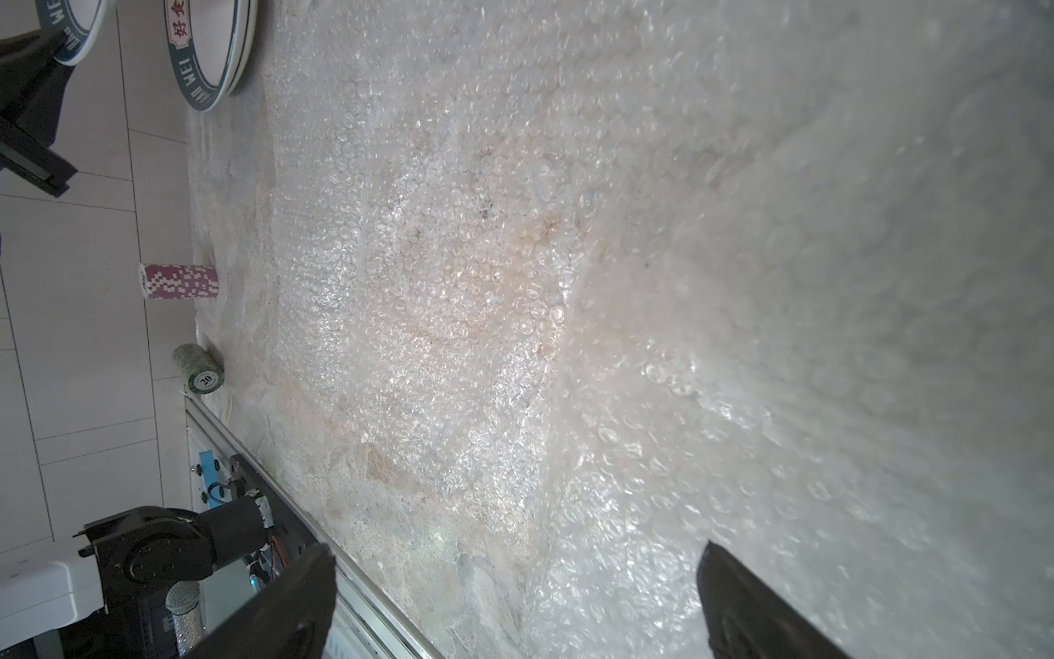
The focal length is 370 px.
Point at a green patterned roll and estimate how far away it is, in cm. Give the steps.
Location: (203, 374)
Opposite edges: (187, 344), (212, 392)
Size in pixels = √((212 − 187)² + (392 − 344)²) = 54 px
Actual size ≈ 7.6 cm
Depth = focal length × actual size / size in pixels = 370 × 7.6 / 54 = 52.1 cm
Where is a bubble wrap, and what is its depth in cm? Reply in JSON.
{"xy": [634, 264], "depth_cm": 17.4}
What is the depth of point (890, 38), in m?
0.12
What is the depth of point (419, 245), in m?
0.26
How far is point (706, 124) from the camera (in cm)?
15.1
